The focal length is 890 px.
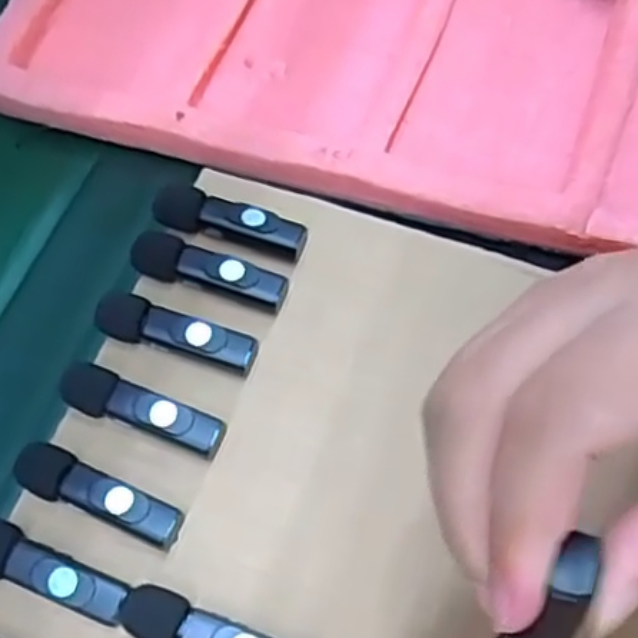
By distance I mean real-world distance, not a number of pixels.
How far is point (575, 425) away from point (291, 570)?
0.178m

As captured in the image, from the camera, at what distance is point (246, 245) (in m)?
0.377

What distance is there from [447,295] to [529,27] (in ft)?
0.541

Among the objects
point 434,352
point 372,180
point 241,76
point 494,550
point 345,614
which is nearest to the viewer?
point 494,550

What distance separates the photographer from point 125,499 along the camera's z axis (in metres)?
0.319

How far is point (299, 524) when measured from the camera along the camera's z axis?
1.070ft

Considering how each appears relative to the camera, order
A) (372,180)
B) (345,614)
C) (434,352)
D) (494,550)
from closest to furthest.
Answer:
(494,550) → (345,614) → (434,352) → (372,180)

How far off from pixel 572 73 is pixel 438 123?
71 mm

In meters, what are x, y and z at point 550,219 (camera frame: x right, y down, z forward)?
(0.099, -0.042, 0.381)

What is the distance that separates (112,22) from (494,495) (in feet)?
1.179

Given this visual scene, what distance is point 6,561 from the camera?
31.3 centimetres

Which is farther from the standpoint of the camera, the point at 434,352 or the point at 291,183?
the point at 291,183

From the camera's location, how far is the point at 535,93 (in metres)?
0.421

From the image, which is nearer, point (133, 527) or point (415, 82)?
point (133, 527)

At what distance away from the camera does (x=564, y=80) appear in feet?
1.397

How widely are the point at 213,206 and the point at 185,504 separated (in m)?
0.125

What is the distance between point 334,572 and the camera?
319 millimetres

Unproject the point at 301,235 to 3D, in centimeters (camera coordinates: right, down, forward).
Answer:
(-0.8, -3.5, 37.3)

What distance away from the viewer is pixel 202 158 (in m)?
0.419

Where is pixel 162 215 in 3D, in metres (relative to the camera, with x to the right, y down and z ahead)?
(-0.067, -0.044, 0.379)

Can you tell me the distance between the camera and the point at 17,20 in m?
0.448

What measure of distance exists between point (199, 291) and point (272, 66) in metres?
0.135

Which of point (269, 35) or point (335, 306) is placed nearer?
point (335, 306)
